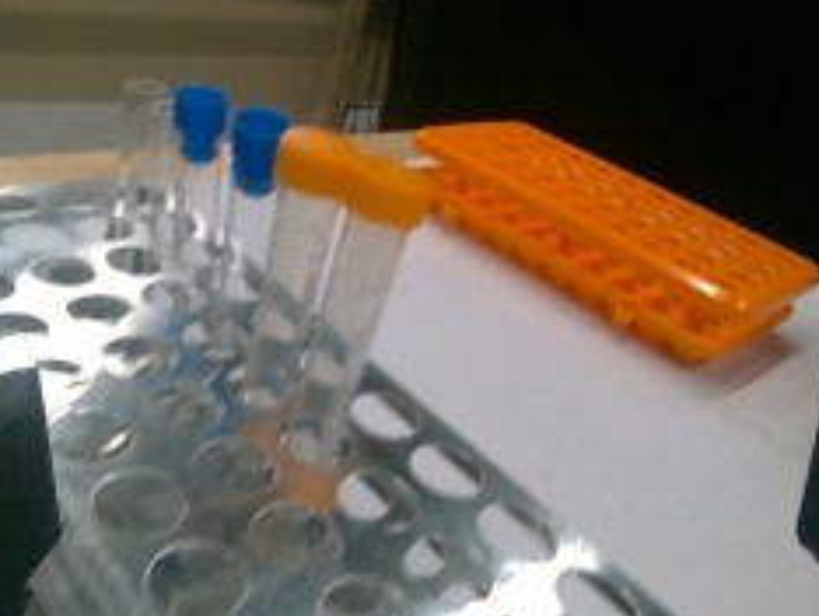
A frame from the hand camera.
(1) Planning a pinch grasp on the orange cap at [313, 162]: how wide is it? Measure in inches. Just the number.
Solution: 0.8
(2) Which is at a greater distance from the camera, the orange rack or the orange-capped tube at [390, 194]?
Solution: orange rack
